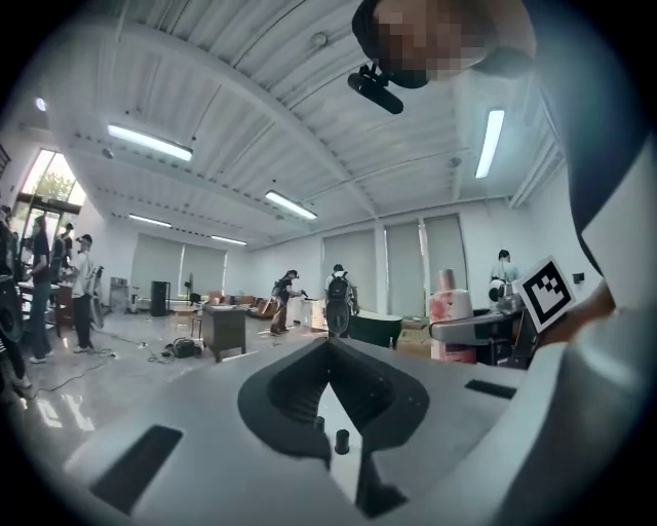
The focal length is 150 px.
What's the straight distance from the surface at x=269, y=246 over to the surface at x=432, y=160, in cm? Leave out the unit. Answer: 567.9
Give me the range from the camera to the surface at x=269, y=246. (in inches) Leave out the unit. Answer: 232.2
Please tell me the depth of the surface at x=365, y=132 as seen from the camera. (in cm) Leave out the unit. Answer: 159.9
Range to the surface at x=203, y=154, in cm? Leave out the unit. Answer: 168.0
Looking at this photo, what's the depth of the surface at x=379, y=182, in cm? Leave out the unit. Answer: 265.1
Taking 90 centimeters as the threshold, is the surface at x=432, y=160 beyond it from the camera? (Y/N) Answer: Y
